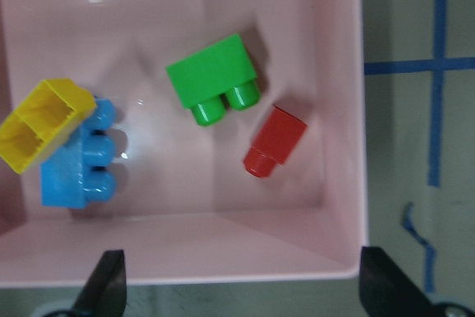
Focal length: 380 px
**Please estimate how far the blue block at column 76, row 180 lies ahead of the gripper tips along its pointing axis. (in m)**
0.158 meters

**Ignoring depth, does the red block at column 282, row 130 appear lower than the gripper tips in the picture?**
No

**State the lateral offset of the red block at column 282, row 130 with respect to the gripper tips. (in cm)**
4.4 centimeters to the right

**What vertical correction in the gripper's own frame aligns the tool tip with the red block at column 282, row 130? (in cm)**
3.2 centimeters up

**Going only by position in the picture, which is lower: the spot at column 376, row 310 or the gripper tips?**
The spot at column 376, row 310

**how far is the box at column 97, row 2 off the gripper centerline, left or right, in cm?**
11.1 centimeters to the left

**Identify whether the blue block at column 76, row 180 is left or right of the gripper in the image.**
Left

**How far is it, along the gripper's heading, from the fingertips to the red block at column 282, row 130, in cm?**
15.1 centimeters

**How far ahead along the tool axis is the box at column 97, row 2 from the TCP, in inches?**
7.4 inches

